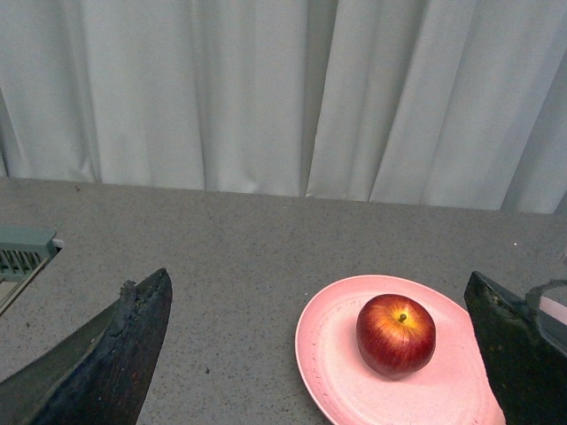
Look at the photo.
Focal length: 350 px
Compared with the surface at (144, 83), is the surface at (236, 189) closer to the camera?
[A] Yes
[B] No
B
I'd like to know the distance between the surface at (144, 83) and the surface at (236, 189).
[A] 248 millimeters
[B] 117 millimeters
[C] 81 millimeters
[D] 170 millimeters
A
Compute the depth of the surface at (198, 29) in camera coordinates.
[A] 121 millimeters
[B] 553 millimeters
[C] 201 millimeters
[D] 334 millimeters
B
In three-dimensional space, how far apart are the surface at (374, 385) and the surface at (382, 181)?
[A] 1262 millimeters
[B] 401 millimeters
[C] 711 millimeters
B
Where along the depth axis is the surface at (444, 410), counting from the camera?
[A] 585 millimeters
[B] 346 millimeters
B
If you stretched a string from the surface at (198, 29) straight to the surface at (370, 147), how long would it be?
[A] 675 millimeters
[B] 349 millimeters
B
